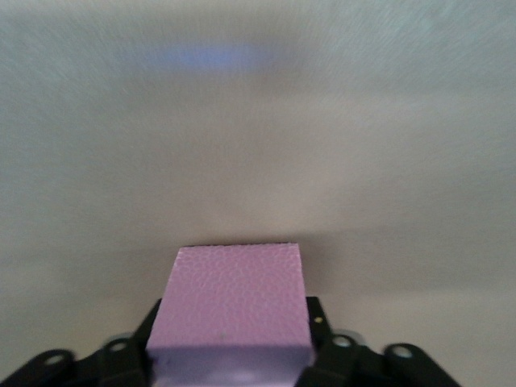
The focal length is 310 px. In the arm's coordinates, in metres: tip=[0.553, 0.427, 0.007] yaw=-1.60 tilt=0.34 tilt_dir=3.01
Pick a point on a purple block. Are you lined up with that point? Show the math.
Purple block: pixel (230, 326)
Where the gripper would land: (241, 292)
Gap right in the picture ≈ 0.001 m
Gap up in the picture ≈ 0.031 m (measured parallel to the ground, though from here the point appears below the landing spot)
Picture right, in the arm's axes = (cos(yaw), sin(yaw)) = (cos(-1.60), sin(-1.60)) = (-0.029, -1.000)
Picture up, in the arm's axes = (-sin(yaw), cos(yaw)) = (1.000, -0.029)
Move = gap right × picture right + gap up × picture up = 0.001 × (-0.029, -1.000) + 0.031 × (1.000, -0.029) = (0.031, -0.002) m
Target = tip + move = (0.553, 0.427) + (0.031, -0.002) = (0.584, 0.425) m
Length of the move = √(0.031² + (-0.002)²) = 0.031 m
Lined up (within 0.02 m)? 0.031 ≥ 0.02, so no
